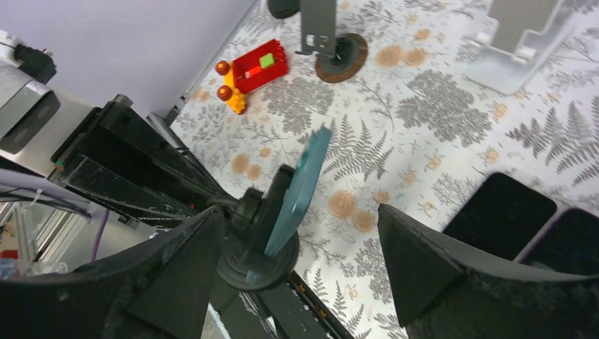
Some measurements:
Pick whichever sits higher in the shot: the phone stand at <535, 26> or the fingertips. The phone stand at <535, 26>.
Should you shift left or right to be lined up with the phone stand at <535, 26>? Right.
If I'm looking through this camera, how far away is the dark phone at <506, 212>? 31.9 cm.
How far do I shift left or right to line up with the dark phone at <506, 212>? Right: 21.5 cm.
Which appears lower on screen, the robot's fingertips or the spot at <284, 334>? The spot at <284, 334>.
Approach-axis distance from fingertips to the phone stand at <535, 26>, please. 22.8 cm.
